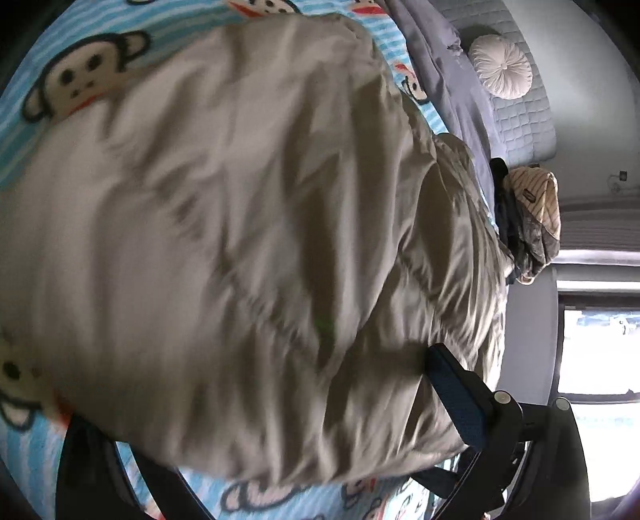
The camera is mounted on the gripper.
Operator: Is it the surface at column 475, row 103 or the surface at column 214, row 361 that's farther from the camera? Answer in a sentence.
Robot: The surface at column 475, row 103 is the more distant one.
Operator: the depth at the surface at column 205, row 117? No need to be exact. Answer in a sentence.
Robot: That's 6 cm.
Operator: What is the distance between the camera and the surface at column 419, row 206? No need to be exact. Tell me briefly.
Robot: 12 cm.
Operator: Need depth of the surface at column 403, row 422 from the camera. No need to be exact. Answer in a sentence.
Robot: I'd say 10 cm.
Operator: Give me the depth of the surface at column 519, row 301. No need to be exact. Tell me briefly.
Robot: Depth: 112 cm.
